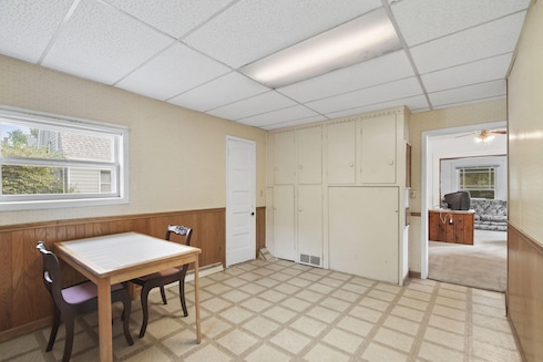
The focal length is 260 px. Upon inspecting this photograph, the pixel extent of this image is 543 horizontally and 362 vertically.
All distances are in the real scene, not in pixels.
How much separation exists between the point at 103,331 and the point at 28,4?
6.99 ft

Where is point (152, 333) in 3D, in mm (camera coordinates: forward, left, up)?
(2206, 1103, -1404)

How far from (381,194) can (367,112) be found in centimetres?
122

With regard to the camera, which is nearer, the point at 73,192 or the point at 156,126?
the point at 73,192

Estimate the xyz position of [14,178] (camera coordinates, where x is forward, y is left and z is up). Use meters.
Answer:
(2.13, 2.40, 0.02)

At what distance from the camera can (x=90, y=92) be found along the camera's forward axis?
2587 millimetres

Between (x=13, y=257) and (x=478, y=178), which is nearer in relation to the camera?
(x=13, y=257)

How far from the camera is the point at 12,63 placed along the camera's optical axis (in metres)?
2.06

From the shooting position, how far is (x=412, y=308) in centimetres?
304

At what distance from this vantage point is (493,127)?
3743 millimetres

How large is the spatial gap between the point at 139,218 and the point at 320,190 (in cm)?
287

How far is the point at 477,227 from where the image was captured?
9080 millimetres

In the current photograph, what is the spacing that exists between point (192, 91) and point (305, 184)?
252 cm

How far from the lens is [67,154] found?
2486 millimetres

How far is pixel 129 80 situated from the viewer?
2.60m

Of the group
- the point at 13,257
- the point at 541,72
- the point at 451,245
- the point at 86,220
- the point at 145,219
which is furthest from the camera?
the point at 451,245

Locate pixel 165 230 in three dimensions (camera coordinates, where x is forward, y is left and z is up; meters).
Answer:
(3.30, 1.45, -0.68)

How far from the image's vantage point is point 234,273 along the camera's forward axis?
12.8ft

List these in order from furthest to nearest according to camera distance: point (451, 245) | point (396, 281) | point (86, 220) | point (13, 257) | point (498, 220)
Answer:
point (498, 220) → point (451, 245) → point (396, 281) → point (86, 220) → point (13, 257)

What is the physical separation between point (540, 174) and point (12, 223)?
391 cm

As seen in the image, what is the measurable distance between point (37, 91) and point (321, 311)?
3.62 m

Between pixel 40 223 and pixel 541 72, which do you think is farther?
pixel 40 223

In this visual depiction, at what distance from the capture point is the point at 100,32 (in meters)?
1.77
